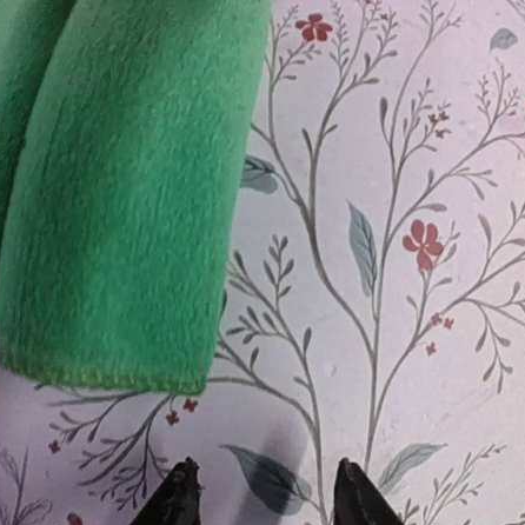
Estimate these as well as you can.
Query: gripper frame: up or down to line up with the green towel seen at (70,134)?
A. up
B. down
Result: A. up
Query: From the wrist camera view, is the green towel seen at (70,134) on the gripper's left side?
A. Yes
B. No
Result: A. Yes
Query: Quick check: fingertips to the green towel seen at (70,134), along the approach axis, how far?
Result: 1.2 cm
